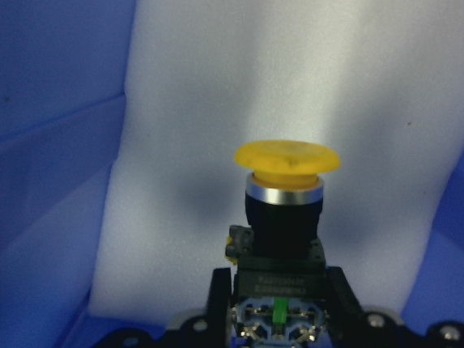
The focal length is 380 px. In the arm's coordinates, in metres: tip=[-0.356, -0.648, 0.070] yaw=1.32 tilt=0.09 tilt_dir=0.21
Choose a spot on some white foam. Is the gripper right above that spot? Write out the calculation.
White foam: pixel (364, 58)
Going straight down, the gripper lands at: (276, 289)
Error right in the picture ≈ 0.048 m
Error up in the picture ≈ 0.097 m
Picture right, in the arm's axes = (cos(yaw), sin(yaw)) = (cos(1.32), sin(1.32)) = (0.248, 0.969)
Picture up, in the arm's axes = (-sin(yaw), cos(yaw)) = (-0.969, 0.248)
Move = error right · picture right + error up · picture up = 0.048 · (0.248, 0.969) + 0.097 · (-0.969, 0.248) = (-0.082, 0.071) m
Target = tip + move = (-0.356, -0.648) + (-0.082, 0.071) = (-0.438, -0.577) m
Distance to move = √((-0.082)² + 0.071²) = 0.108 m
Lined up (within 0.02 m)? 0.108 ≥ 0.02, so no
